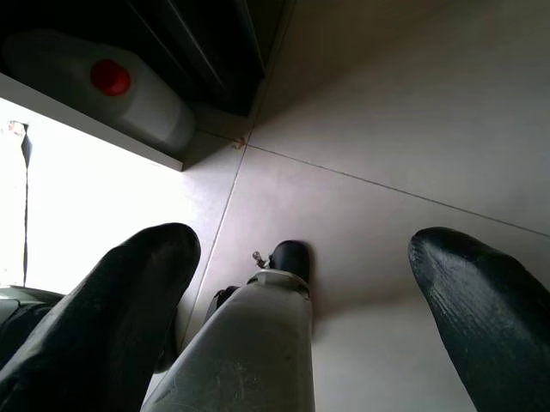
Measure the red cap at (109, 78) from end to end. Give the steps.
True size ≈ 4.2 cm
Edge pixels: (100, 91), (120, 65)
Apparent size = √((120 - 100)² + (91 - 65)²) = 33 px
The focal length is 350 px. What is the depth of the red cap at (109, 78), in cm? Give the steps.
Depth = focal length · true size / apparent size = 350 · 4.2 / 33 = 44.5 cm
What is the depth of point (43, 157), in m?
0.706
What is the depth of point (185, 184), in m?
0.661
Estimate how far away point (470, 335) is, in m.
0.073
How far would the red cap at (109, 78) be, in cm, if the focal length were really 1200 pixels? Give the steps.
Depth = focal length · true size / apparent size = 1200 · 4.2 / 33 = 152.7 cm
